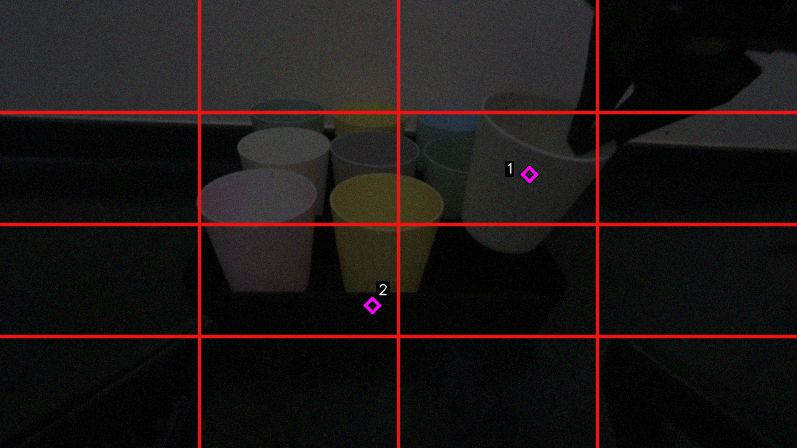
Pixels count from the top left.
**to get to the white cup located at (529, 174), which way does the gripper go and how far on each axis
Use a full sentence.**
Seen from the gripper's frame, the fingertips reach the white cup located at (529, 174) by moving 7 cm right, 0 cm up and 14 cm forward.

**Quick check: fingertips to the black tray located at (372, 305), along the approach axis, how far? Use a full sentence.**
The along-axis distance from the fingertips to the black tray located at (372, 305) works out to 14 cm.

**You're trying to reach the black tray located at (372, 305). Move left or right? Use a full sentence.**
Horizontally, the black tray located at (372, 305) is offset from the gripper to the left.

